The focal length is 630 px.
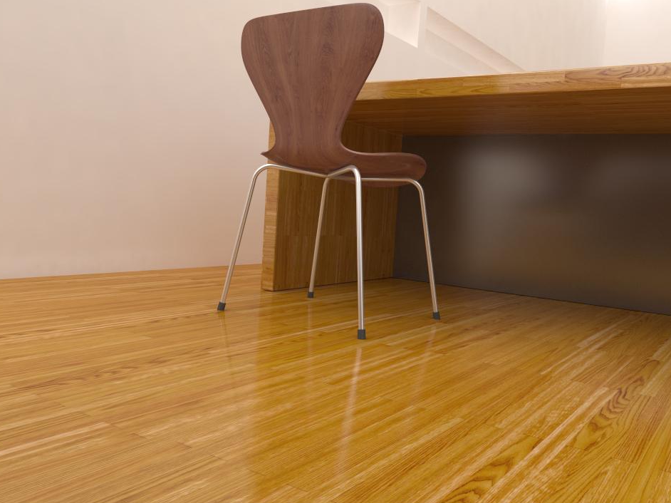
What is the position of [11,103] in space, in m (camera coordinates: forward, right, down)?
(1.80, -0.91, -0.42)

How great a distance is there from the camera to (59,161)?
1932mm

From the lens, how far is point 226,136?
2.49 meters

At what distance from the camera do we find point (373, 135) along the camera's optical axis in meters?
2.29

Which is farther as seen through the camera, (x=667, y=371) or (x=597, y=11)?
(x=597, y=11)

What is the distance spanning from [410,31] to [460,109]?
7.03 ft

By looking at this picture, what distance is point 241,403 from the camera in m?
0.85

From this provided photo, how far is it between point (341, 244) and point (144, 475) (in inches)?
63.0

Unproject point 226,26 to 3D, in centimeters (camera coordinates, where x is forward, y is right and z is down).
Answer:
(244, -42, -86)

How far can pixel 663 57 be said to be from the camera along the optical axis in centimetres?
688

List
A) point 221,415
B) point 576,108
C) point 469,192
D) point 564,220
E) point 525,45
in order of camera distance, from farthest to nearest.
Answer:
point 525,45
point 469,192
point 564,220
point 576,108
point 221,415

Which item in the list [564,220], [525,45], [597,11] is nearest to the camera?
[564,220]

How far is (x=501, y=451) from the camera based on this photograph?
2.41ft

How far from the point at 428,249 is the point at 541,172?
78 cm

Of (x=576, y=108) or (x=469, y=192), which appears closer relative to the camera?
(x=576, y=108)

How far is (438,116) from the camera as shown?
1.90 m

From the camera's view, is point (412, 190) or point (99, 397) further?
point (412, 190)

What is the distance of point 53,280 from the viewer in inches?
73.3

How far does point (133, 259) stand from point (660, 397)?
171 centimetres

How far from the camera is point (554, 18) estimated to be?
567 cm

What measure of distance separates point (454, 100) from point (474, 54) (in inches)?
135

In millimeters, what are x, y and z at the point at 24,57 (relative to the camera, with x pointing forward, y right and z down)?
(1818, -885, -552)

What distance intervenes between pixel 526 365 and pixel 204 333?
2.07 ft
